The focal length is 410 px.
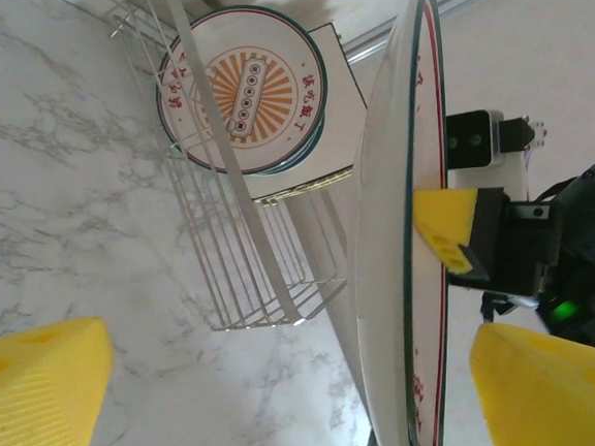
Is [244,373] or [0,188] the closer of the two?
[0,188]

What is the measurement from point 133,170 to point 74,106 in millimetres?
80

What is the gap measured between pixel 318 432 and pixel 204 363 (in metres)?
0.260

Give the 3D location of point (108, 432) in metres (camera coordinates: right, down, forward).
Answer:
(-0.133, 0.148, 0.282)

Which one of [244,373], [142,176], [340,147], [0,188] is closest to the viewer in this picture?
[0,188]

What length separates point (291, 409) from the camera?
529 millimetres

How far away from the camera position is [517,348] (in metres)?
0.079

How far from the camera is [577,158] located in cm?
69.6

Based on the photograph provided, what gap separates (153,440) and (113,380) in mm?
59

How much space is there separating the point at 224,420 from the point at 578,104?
742 mm

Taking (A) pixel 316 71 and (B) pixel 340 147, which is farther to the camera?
(B) pixel 340 147

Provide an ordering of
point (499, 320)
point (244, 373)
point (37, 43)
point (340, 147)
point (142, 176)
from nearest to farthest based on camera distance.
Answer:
point (37, 43), point (142, 176), point (244, 373), point (340, 147), point (499, 320)

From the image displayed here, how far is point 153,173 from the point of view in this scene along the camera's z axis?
1.444 ft

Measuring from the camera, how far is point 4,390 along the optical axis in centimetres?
6.1

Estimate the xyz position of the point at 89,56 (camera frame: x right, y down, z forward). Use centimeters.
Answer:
(-21.7, -17.4, 40.9)

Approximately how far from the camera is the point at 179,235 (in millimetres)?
444

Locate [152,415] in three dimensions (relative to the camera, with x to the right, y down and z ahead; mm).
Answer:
(-116, 154, 321)

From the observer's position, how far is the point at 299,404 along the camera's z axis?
1.812 feet

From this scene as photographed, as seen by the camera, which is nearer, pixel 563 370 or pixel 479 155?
pixel 563 370

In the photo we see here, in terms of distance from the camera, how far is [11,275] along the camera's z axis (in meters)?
0.259

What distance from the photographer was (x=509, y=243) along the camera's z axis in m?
0.257

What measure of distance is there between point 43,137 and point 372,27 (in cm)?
62.6

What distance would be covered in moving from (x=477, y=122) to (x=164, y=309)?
311 mm
